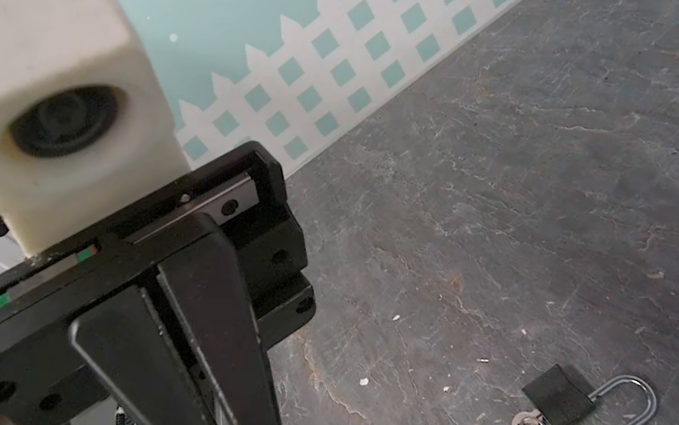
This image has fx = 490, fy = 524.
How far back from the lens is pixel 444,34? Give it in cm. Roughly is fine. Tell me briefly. Looks like 72 cm.
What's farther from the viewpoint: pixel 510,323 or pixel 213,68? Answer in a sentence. Pixel 213,68 is the farther one.
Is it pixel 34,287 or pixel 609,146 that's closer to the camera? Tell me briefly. Pixel 34,287.
